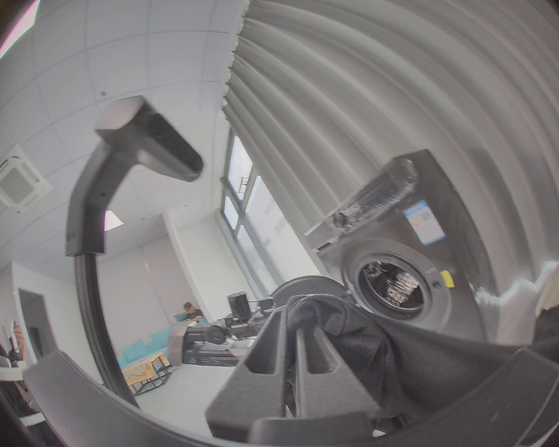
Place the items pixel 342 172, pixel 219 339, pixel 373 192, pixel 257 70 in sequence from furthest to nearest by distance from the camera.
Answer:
pixel 257 70 > pixel 342 172 > pixel 373 192 > pixel 219 339

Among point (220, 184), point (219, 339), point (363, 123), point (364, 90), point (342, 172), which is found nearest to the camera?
point (219, 339)

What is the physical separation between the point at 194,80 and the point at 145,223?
2.99 meters

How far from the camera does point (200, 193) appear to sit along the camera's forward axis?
3415 mm

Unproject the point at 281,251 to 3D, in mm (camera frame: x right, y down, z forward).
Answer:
(36, 462, 2741)

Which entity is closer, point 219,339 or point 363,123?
point 219,339

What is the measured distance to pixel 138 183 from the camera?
7.257 ft

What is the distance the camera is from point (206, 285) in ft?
11.81

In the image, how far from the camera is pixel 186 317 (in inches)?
128.71

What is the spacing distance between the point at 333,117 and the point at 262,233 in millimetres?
2368

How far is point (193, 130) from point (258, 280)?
10.807 ft

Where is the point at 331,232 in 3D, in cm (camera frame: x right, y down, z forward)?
(21.2, 3.7, 66.1)

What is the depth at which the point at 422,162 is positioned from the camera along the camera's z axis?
0.42m

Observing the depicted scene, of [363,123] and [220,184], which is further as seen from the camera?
[220,184]

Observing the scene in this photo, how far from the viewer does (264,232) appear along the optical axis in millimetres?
2978

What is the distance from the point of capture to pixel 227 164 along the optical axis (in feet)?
9.97

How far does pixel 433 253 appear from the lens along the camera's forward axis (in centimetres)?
34.4

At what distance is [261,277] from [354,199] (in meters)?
3.57

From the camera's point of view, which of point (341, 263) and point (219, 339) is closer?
point (219, 339)

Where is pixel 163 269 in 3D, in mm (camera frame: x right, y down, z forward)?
(-2835, 1114, 3594)

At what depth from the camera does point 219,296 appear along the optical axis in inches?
141.08

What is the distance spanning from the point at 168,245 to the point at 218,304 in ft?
6.36

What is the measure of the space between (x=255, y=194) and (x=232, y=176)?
743 mm
